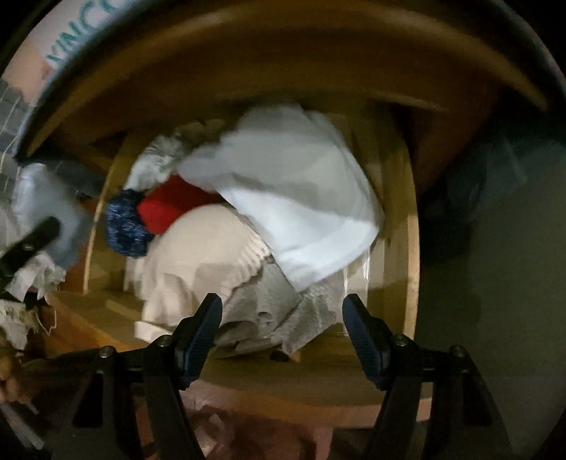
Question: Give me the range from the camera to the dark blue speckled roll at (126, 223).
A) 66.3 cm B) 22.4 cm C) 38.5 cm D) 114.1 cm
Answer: B

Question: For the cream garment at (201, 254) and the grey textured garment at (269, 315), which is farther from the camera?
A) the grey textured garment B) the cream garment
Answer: B

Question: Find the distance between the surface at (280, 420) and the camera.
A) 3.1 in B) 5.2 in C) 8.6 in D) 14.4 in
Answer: A

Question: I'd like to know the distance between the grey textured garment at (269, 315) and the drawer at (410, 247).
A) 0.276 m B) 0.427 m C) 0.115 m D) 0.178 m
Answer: C

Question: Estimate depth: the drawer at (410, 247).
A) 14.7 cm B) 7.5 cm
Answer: A

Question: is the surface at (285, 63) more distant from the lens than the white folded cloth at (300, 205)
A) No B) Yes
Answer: A

